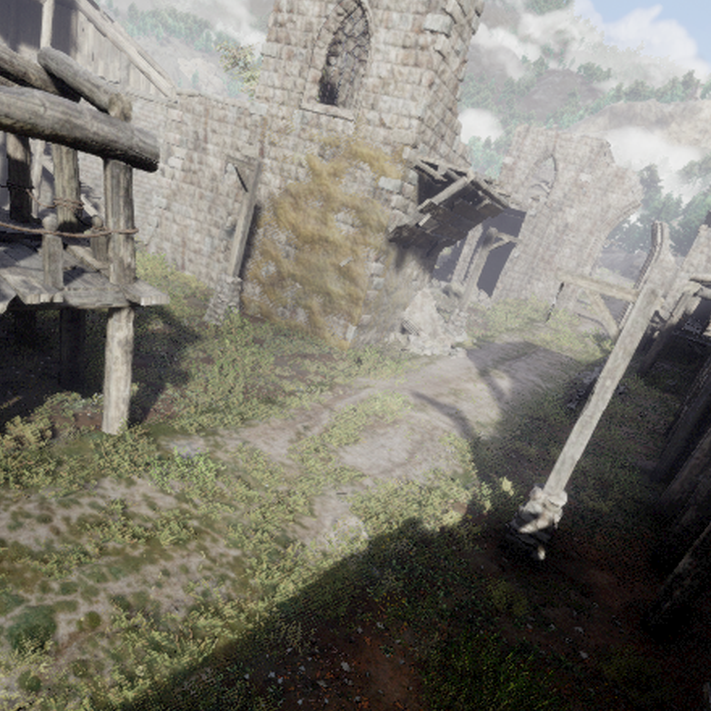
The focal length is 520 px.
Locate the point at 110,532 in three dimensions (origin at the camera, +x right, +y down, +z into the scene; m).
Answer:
(-3.15, 2.27, 6.29)

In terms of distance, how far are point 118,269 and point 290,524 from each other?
488cm

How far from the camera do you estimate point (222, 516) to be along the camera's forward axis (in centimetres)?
744

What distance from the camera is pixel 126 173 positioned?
8118 millimetres

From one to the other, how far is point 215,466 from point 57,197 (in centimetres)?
569

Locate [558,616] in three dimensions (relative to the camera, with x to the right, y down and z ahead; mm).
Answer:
(3093, 4007, 7614)

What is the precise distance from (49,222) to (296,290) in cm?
1112

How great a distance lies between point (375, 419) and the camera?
12689 millimetres

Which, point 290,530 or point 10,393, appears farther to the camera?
point 10,393

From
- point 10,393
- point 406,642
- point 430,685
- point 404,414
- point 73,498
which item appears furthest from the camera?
point 404,414

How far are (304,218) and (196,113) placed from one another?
288 inches

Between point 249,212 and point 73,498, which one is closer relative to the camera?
point 73,498

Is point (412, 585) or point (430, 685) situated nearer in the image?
point (430, 685)

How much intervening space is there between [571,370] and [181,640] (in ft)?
69.6

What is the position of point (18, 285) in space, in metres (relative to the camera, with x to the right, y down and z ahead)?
(-4.70, -0.95, 7.18)

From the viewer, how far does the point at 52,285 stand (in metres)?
7.52

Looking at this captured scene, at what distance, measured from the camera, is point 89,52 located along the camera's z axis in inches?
999

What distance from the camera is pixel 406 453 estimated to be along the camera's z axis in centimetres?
1127

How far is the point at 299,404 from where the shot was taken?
12.2 meters

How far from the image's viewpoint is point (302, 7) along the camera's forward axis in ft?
56.6

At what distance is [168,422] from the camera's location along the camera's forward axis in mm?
9710

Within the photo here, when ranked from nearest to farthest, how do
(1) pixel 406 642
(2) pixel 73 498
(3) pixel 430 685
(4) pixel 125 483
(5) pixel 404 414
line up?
(3) pixel 430 685 → (1) pixel 406 642 → (2) pixel 73 498 → (4) pixel 125 483 → (5) pixel 404 414

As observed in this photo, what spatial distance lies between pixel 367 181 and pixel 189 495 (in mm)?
12098
